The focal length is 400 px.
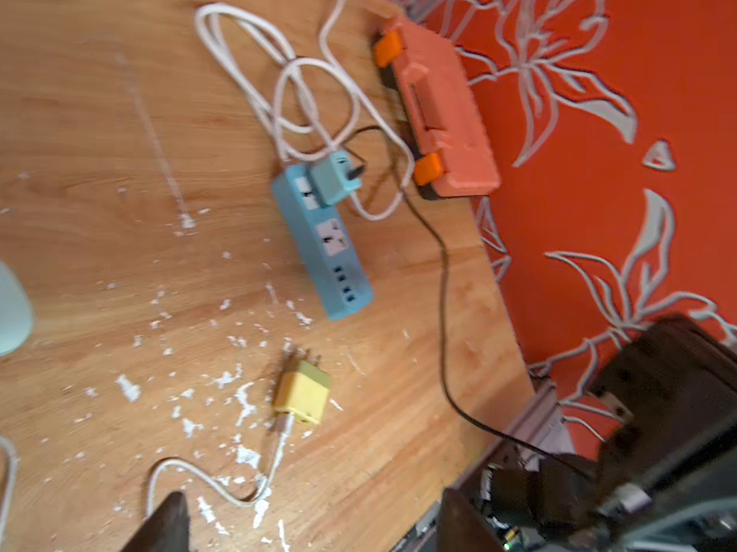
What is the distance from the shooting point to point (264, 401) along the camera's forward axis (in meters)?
0.343

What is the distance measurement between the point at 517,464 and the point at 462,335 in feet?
0.631

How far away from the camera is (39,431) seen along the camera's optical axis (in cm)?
21.9

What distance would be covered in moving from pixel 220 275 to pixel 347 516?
0.810 ft

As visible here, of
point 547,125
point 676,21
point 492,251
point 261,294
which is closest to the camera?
point 261,294

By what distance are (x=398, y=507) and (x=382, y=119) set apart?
0.481 m

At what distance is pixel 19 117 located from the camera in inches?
10.08

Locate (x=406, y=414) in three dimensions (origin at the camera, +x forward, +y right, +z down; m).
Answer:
(0.478, 0.041, 0.154)

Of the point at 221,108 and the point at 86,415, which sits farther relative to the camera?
the point at 221,108

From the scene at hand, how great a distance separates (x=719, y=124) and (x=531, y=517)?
1.806ft

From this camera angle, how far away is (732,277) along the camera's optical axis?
63.4 centimetres

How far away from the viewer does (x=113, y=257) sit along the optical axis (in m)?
0.279

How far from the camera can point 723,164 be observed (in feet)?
2.041

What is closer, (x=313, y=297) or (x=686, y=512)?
(x=686, y=512)

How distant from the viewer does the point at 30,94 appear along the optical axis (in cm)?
26.5

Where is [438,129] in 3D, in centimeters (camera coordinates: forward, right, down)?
(63.3, 10.0, -20.9)

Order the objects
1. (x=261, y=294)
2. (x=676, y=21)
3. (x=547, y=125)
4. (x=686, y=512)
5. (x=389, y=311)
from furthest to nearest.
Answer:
(x=547, y=125)
(x=676, y=21)
(x=389, y=311)
(x=261, y=294)
(x=686, y=512)

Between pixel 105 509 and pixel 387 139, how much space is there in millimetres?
540

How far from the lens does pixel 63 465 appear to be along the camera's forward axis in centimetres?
22.4

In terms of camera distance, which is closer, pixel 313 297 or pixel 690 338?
pixel 690 338

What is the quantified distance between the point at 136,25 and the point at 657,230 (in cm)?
74.1

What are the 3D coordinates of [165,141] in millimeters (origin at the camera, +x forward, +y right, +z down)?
(339, -185, -115)

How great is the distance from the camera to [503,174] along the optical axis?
31.42 inches
